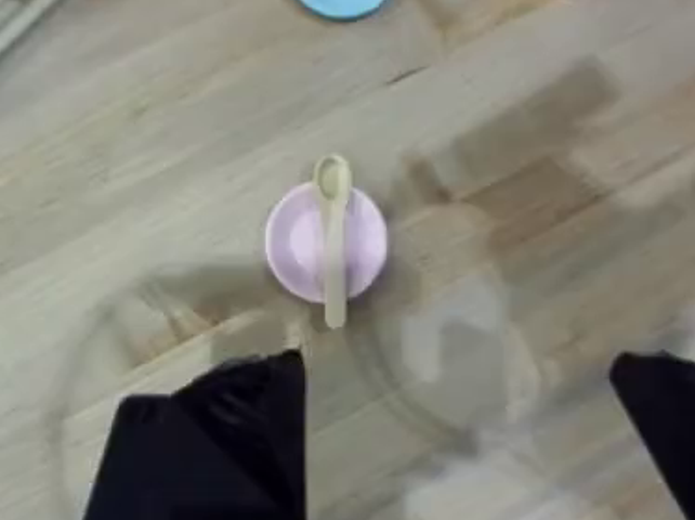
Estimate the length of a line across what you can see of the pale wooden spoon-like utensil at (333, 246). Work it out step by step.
Physical size ≈ 11.1 cm
Opposite edges: (333, 155), (333, 327)
Apparent size = 327 - 155 = 172 px
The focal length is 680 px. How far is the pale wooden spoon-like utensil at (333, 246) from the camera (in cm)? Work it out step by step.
Distance = focal length × physical size / apparent size = 680 × 11.1 / 172 = 43.9 cm
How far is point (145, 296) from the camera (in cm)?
43.7
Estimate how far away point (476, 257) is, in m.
0.455
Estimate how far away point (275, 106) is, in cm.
44.8
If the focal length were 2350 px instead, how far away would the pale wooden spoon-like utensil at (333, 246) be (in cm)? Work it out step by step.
Distance = focal length × physical size / apparent size = 2350 × 11.1 / 172 = 151.7 cm
